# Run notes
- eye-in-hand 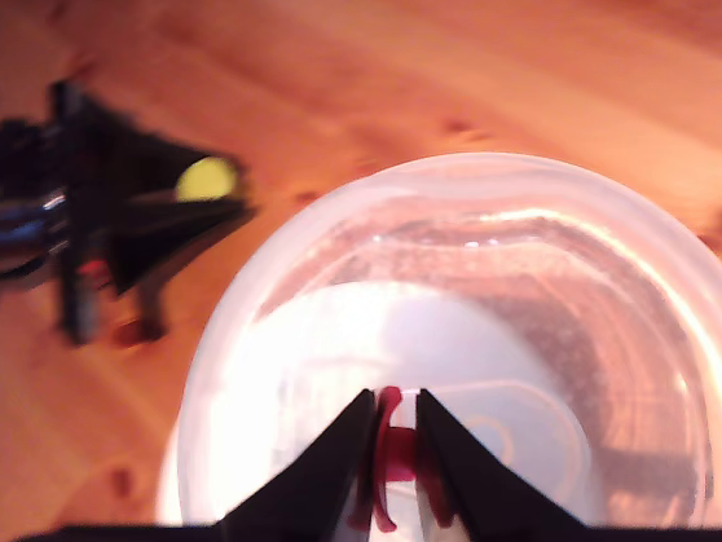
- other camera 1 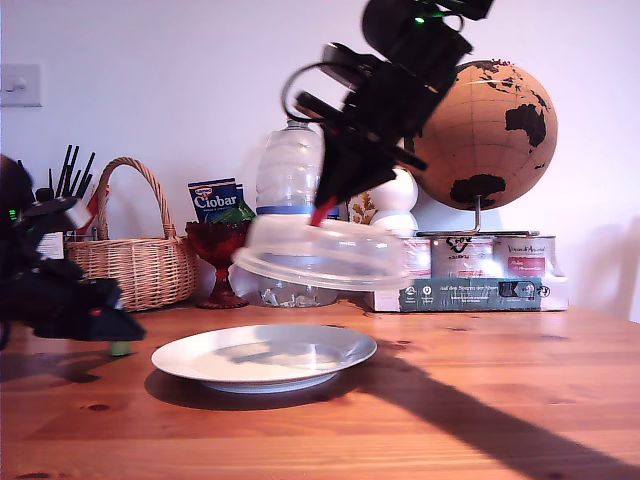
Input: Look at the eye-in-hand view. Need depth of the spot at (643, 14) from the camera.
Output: 31.6 cm
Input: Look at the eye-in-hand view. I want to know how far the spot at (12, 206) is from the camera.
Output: 28.8 cm
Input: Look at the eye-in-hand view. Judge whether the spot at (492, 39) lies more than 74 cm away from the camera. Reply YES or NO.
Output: NO
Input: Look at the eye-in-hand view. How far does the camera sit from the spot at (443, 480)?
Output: 9.2 cm
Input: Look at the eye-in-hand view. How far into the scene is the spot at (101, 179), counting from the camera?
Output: 32.8 cm
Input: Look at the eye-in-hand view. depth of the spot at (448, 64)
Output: 34.8 cm
